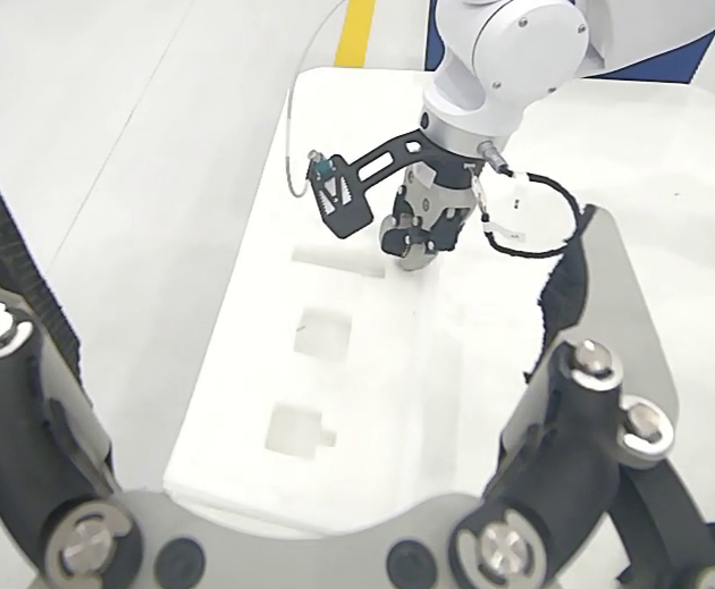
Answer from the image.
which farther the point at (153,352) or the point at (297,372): the point at (153,352)
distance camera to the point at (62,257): 1.34 m
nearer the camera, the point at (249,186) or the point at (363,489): the point at (363,489)
